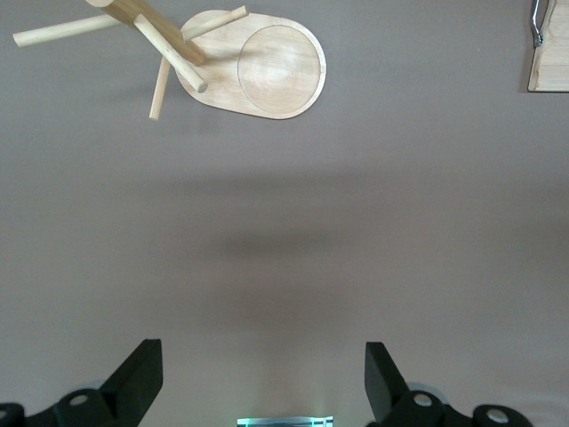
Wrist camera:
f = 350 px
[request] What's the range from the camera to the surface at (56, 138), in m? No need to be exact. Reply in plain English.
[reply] Looking through the camera, the surface at (56, 138) is about 0.51 m away.
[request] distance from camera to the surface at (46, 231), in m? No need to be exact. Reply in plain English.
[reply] The surface at (46, 231) has a depth from the camera of 0.56 m.
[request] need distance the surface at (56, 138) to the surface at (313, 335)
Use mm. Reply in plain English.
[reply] A straight line from the surface at (56, 138) to the surface at (313, 335) would be 534 mm long.
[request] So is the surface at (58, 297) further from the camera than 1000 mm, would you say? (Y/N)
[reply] N
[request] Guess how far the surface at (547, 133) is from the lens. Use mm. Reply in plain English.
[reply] The distance from the camera to the surface at (547, 133) is 540 mm.
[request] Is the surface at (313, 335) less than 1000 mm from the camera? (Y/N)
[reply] Y
